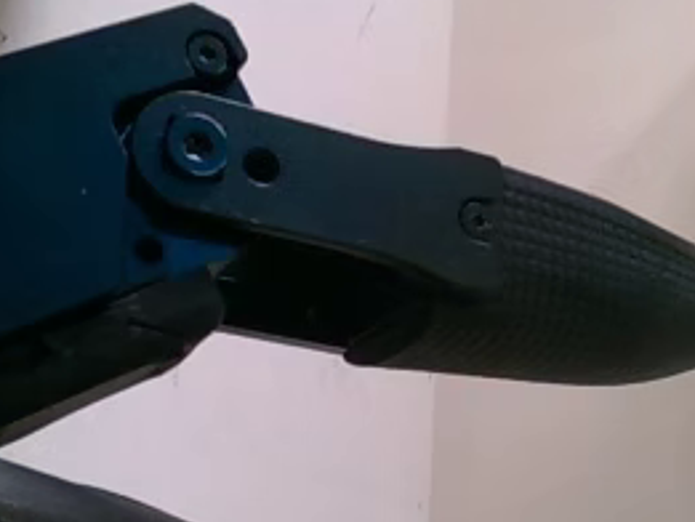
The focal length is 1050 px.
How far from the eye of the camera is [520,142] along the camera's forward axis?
2.177 ft

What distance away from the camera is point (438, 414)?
0.60 m

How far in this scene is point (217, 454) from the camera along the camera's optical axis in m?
0.34

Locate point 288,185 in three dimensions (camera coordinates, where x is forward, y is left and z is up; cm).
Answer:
(9.2, 0.5, 0.7)

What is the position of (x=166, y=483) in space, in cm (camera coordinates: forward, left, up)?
(31.0, 5.5, -6.7)

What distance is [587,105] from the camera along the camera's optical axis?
660mm

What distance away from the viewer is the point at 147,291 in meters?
0.09

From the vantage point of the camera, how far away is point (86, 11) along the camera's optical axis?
0.30 m

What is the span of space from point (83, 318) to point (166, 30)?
0.03 meters

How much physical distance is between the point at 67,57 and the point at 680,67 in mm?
611

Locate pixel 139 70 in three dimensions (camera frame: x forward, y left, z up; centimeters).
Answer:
(9.2, 1.8, 1.7)

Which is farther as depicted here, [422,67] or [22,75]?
[422,67]

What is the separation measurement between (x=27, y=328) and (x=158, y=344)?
11mm

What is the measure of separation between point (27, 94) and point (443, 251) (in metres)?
0.04

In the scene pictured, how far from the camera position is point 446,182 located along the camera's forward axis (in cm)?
9.8

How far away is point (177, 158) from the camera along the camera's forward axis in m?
0.09

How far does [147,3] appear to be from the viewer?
1.086 ft

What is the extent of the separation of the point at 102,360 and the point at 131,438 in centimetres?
21.8

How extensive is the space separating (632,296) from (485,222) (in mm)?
18
